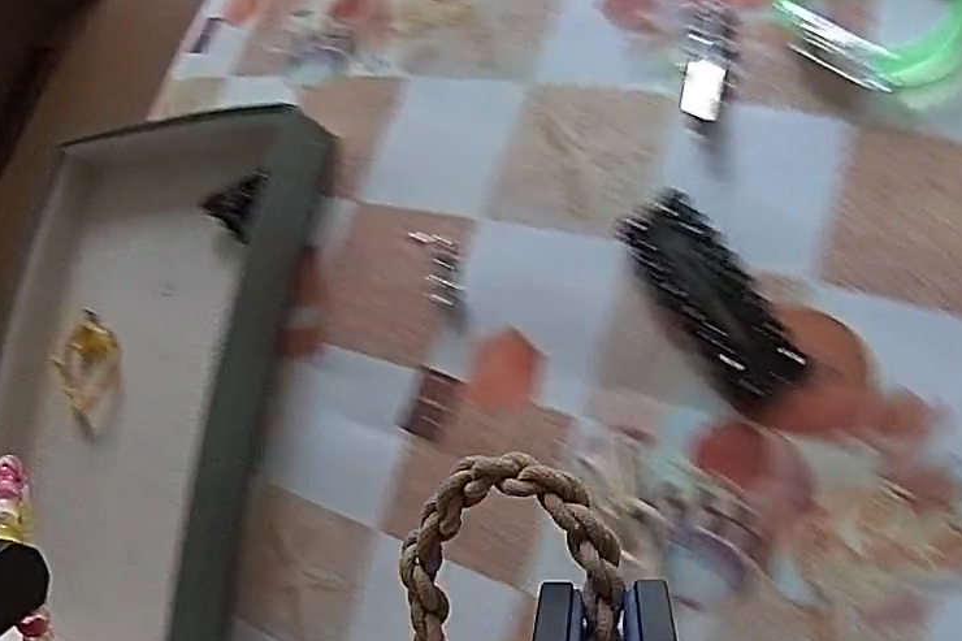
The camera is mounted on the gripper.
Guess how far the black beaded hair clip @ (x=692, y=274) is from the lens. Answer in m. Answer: 0.266 m
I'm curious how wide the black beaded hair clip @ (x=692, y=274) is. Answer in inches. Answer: 1.2 in
